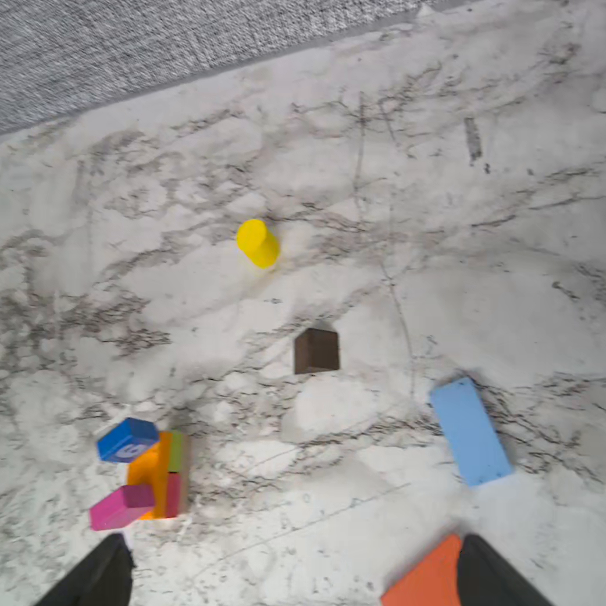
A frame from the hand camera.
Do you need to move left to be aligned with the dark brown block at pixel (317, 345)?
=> no
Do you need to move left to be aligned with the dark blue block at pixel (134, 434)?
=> yes
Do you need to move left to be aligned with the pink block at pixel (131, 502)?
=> yes
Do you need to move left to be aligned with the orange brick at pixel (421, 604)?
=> no
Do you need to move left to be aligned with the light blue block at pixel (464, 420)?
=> no
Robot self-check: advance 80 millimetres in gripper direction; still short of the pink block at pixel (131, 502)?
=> yes
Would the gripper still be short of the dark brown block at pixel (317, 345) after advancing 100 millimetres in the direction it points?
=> yes
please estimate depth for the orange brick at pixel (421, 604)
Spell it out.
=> two hundred twenty-eight millimetres
